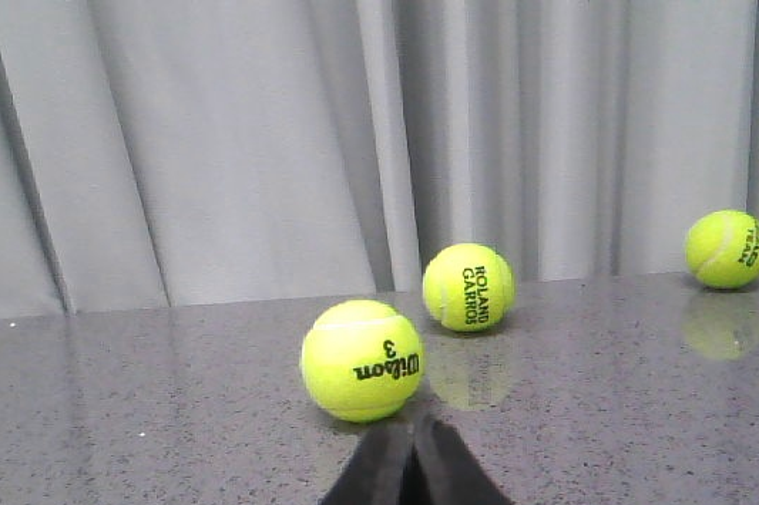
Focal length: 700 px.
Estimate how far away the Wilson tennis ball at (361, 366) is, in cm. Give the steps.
Physical size ≈ 6.6 cm
Endpoints: (361, 300), (361, 421)
Apparent size = 421 − 300 = 121 px
Depth = focal length × physical size / apparent size = 700 × 6.6 / 121 = 38.2 cm
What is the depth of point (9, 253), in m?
0.646
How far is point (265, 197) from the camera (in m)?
0.640
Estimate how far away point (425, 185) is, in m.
0.659
